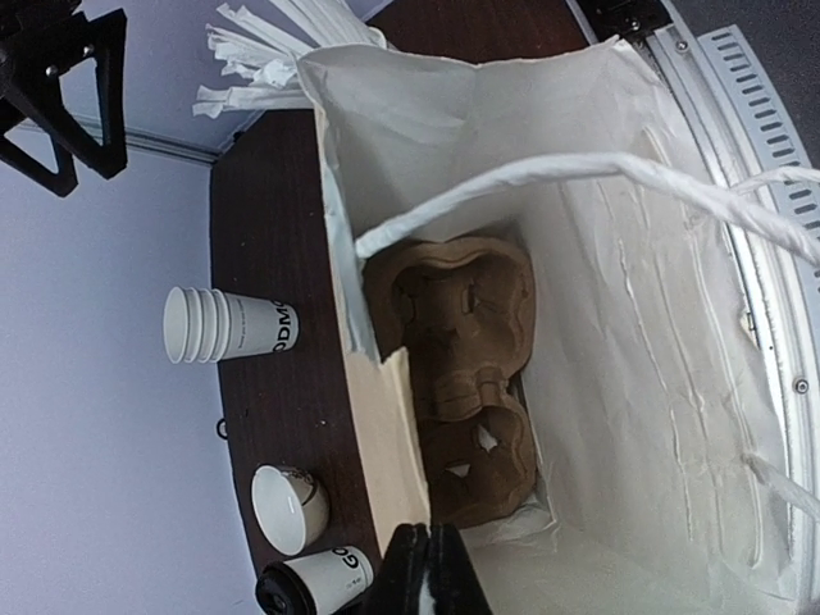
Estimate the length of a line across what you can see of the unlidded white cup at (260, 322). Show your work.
True span ~ 6.8 cm
Opposite edges: (258, 354), (262, 299)
Apparent span = sqrt((262 - 258)**2 + (354 - 299)**2) = 55 px
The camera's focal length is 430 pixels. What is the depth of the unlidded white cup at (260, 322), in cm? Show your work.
Distance = focal length * true span / apparent span = 430 * 6.8 / 55 = 53.2 cm
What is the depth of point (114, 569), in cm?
48.6
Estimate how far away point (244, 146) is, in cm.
68.0
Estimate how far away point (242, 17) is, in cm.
29.7
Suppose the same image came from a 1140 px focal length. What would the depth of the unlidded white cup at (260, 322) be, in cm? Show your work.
Distance = focal length * true span / apparent span = 1140 * 6.8 / 55 = 140.9 cm
